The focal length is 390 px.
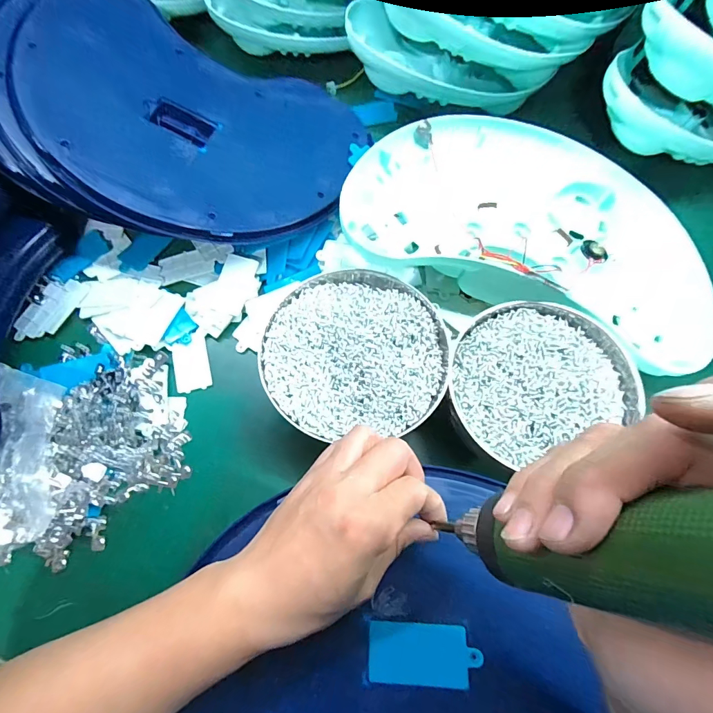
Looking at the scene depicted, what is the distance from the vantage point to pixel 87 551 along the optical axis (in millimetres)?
296

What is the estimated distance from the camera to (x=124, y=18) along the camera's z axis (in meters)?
0.39

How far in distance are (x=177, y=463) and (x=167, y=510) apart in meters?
0.04

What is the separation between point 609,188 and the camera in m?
0.42

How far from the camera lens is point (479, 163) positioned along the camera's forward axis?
0.42 metres

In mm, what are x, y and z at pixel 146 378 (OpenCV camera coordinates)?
(-198, 22, 352)

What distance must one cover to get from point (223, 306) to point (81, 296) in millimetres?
148

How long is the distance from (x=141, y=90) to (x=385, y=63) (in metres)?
0.24

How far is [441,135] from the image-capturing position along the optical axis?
0.40m

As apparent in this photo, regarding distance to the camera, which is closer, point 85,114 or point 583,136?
point 85,114

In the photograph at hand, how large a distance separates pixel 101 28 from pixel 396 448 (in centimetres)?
47.3

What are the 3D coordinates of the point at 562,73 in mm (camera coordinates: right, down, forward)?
(234, -319, 493)

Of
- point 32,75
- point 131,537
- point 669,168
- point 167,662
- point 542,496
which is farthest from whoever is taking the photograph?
point 669,168

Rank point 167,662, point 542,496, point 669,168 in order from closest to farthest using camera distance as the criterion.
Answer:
1. point 542,496
2. point 167,662
3. point 669,168

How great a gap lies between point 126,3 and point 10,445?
16.69 inches

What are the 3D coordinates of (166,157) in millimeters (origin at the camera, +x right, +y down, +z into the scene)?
(-174, -179, 362)

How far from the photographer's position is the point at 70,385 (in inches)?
13.02

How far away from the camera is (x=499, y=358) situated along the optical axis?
322mm

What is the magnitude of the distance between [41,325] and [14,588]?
238 millimetres

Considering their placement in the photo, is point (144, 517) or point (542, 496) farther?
point (144, 517)

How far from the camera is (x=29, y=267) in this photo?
1.200ft

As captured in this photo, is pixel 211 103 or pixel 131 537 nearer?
pixel 131 537

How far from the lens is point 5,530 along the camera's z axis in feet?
0.93
